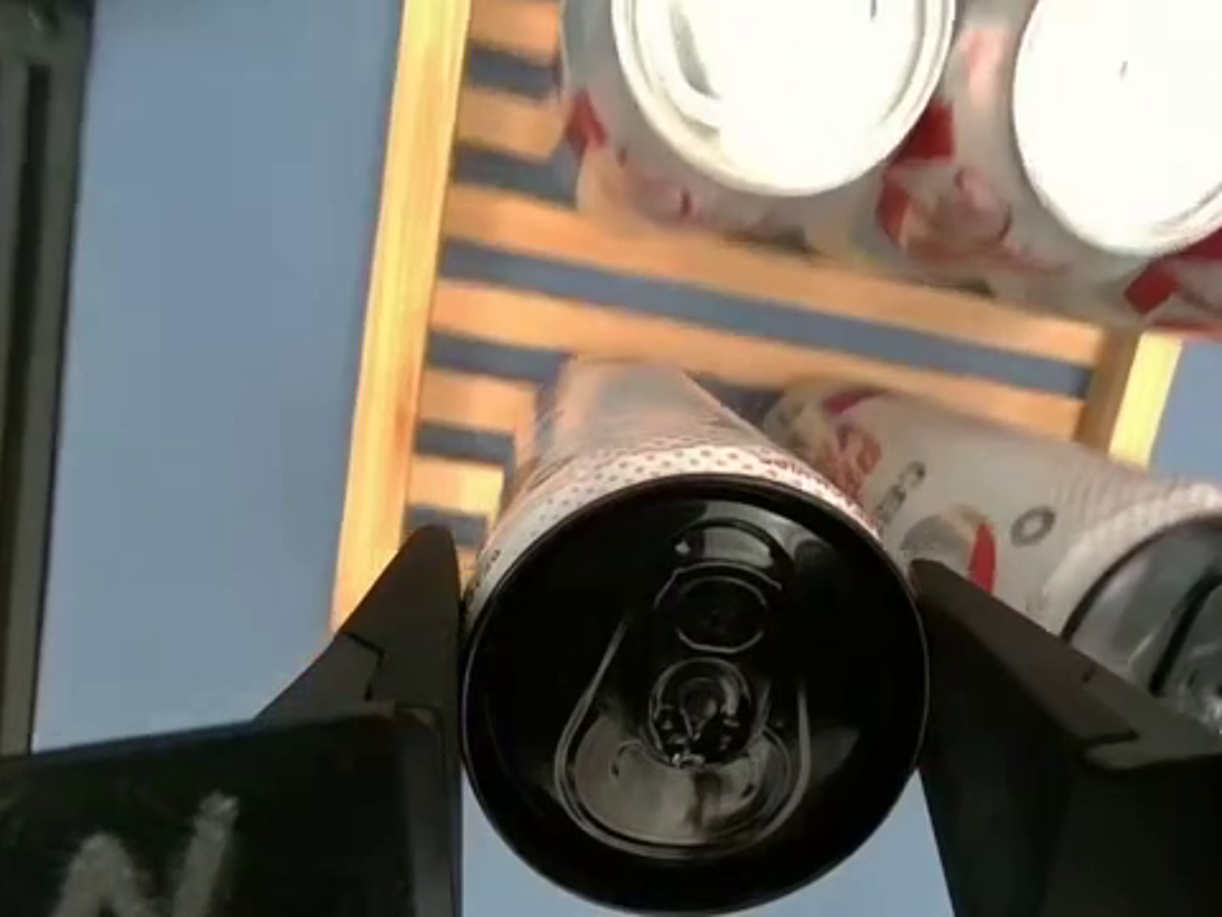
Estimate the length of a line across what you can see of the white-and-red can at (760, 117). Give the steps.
True size ≈ 6.0 cm
Endpoints: (566, 117), (915, 117)
Apparent size = 915 - 566 = 349 px
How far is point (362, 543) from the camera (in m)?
0.23
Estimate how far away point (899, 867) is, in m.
0.33
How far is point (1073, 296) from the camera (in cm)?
21.8
